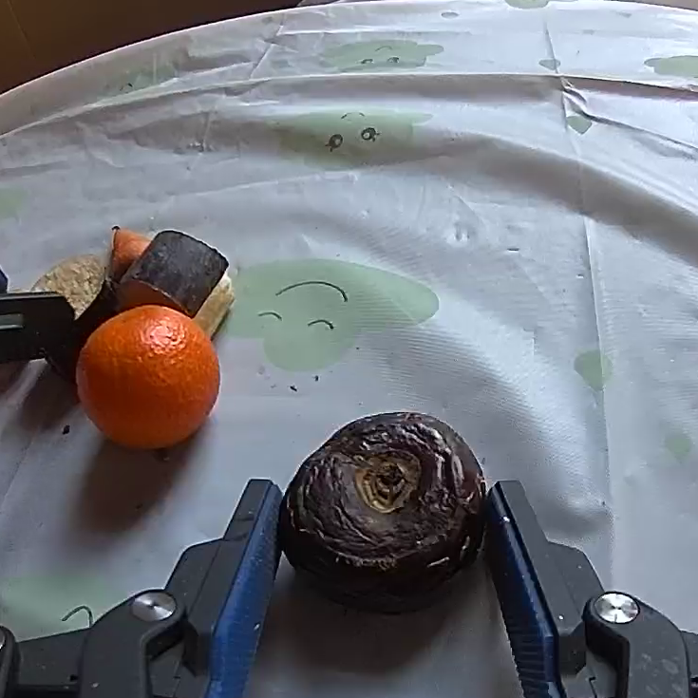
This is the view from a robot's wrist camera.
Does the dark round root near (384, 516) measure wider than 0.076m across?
no

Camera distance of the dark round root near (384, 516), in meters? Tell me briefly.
That's 0.109m.

